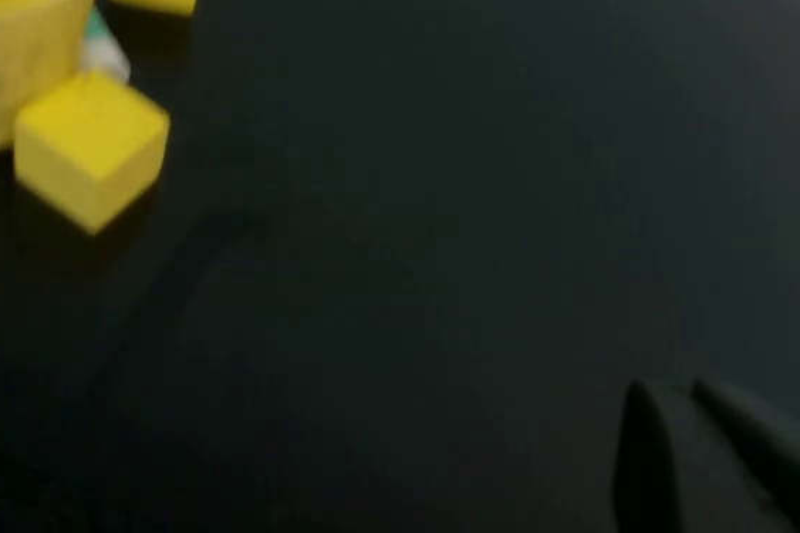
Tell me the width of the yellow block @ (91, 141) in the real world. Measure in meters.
around 0.050 m
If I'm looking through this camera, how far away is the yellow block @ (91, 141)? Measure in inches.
around 11.1 in
